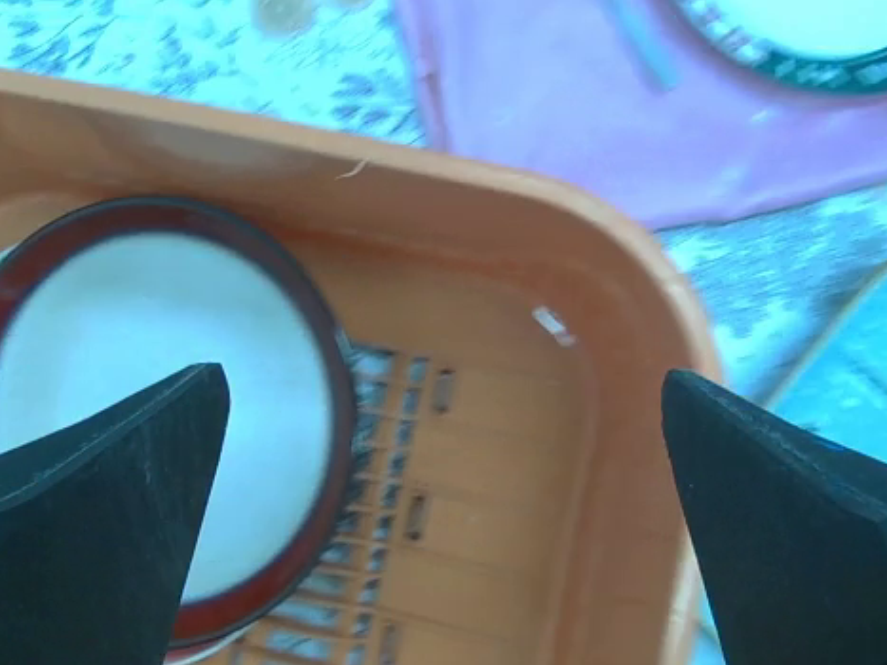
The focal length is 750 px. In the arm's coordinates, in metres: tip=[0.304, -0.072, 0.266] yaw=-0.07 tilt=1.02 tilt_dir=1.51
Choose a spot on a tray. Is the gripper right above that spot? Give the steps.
Tray: pixel (504, 591)
Going straight down, the gripper lands at: (452, 395)
Error right in the image: about 0.026 m
Error up in the image: about -0.094 m
Image right, in the arm's axes = (cos(yaw), sin(yaw)) = (cos(-0.07), sin(-0.07)) = (0.998, -0.070)
Image up, in the arm's axes = (-sin(yaw), cos(yaw)) = (0.070, 0.998)
Move = error right * image right + error up * image up = 0.026 * (0.998, -0.070) + (-0.094) * (0.070, 0.998) = (0.019, -0.096) m
Target = tip + move = (0.304, -0.072) + (0.019, -0.096) = (0.323, -0.168) m
Distance to move = sqrt(0.019^2 + (-0.096)^2) = 0.098 m
Lined up (within 0.02 m)? 0.098 >= 0.02, so no
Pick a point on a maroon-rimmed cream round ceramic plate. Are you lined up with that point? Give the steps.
Maroon-rimmed cream round ceramic plate: pixel (132, 289)
Going straight down, the gripper lands at: (452, 395)
Error right in the image: about -0.151 m
Error up in the image: about 0.049 m
Image right, in the arm's axes = (cos(yaw), sin(yaw)) = (cos(-0.07), sin(-0.07)) = (0.998, -0.070)
Image up, in the arm's axes = (-sin(yaw), cos(yaw)) = (0.070, 0.998)
Move = error right * image right + error up * image up = -0.151 * (0.998, -0.070) + 0.049 * (0.070, 0.998) = (-0.147, 0.059) m
Target = tip + move = (0.304, -0.072) + (-0.147, 0.059) = (0.157, -0.013) m
Distance to move = sqrt((-0.147)^2 + 0.059^2) = 0.158 m
Lined up (within 0.02 m)? 0.158 >= 0.02, so no
